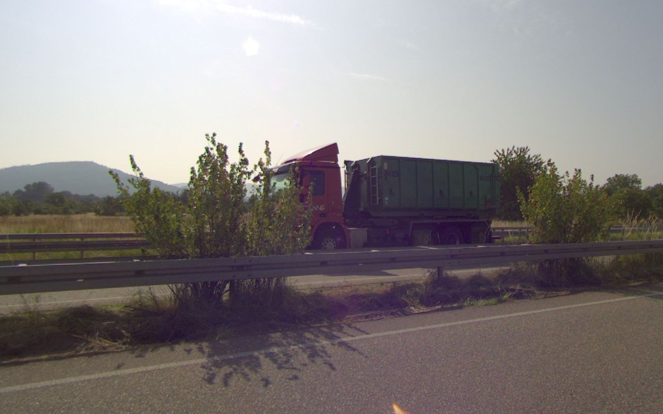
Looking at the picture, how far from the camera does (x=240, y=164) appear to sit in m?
7.06

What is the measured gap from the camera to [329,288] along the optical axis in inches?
317

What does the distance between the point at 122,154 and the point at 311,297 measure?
3.45m

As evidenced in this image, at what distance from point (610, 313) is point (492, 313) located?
1.70 m

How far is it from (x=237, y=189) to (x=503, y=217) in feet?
48.1

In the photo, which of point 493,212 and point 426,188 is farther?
point 493,212

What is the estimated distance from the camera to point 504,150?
64.4m

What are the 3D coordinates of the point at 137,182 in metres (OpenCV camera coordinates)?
(-2.64, -0.32, 6.68)

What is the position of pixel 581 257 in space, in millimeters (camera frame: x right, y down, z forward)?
(5582, 1076, 11110)

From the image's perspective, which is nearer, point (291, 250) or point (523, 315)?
point (523, 315)

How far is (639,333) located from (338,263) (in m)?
3.97

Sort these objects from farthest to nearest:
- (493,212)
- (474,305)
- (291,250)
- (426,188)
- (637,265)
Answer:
(493,212) → (426,188) → (637,265) → (291,250) → (474,305)

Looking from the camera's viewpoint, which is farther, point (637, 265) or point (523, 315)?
point (637, 265)

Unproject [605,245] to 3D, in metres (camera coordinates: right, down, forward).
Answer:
(6.29, 0.84, 11.42)

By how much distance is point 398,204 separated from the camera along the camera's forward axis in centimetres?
1772

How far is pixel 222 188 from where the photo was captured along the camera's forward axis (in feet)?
23.6

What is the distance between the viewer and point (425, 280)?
29.4 feet

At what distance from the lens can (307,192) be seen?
302 inches

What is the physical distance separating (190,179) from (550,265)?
763 cm

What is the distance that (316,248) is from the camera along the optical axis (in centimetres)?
832

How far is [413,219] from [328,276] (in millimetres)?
7130

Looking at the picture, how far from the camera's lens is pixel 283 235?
7.27 m

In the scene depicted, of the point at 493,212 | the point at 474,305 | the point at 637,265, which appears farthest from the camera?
the point at 493,212
